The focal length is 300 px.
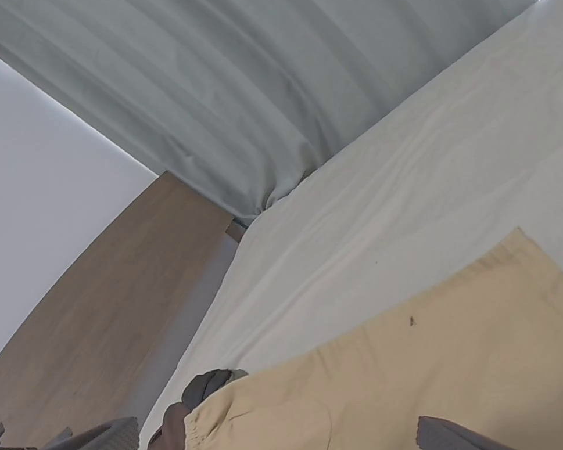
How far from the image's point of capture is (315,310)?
1.581ft

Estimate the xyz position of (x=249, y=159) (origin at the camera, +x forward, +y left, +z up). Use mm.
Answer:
(1251, 131, 274)

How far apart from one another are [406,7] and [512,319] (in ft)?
3.097

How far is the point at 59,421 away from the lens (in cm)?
60.7

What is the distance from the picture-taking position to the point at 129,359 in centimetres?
82.9

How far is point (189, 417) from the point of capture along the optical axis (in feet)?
1.178

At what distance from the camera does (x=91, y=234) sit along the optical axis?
3.384ft

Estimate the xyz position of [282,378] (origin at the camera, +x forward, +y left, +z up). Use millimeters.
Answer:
(325, -2, -179)

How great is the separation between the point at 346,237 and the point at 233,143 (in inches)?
31.91

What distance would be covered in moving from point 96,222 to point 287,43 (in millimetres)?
952

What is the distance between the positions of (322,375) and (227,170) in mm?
1118

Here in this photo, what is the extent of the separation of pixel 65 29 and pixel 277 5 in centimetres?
91.8

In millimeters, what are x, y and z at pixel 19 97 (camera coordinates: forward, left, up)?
(1124, 1246, 665)

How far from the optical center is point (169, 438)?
441mm

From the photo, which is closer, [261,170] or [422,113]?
[422,113]

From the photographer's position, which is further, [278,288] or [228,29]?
[228,29]

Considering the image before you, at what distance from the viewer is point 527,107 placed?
378 mm

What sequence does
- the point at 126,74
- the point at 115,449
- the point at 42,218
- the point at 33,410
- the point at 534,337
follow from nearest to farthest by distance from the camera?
the point at 115,449
the point at 534,337
the point at 33,410
the point at 42,218
the point at 126,74

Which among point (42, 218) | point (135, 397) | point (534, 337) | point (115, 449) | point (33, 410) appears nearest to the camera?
point (115, 449)

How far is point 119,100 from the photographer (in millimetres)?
1197

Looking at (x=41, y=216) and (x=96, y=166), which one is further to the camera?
(x=96, y=166)

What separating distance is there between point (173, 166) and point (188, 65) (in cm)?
45.9

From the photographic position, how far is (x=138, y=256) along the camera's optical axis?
105.2cm
